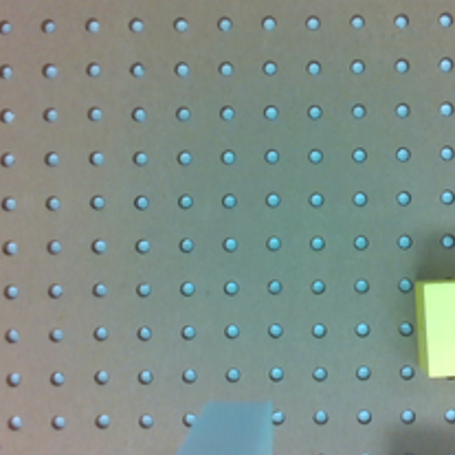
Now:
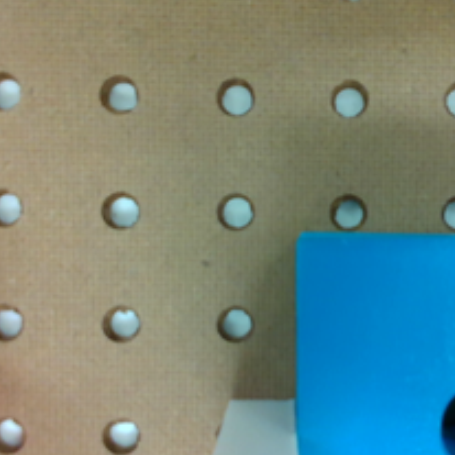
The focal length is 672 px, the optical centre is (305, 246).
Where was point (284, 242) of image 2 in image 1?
out of view
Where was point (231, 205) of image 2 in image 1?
out of view
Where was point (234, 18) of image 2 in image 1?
[363, 387]
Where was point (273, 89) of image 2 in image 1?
[378, 413]
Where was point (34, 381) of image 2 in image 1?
out of view
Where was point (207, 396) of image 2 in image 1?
out of view
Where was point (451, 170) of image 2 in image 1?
[448, 442]
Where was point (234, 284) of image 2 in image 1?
out of view
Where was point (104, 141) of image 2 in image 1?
[314, 435]
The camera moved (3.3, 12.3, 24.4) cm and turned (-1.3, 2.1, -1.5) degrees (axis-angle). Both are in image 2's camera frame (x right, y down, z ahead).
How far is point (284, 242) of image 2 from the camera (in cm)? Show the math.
Match in image 1: out of view, so can't triangulate
Depth by eye ≈ 15.1 cm
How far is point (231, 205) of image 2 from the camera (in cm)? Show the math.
Match in image 1: out of view, so can't triangulate
Depth by eye ≈ 15.2 cm
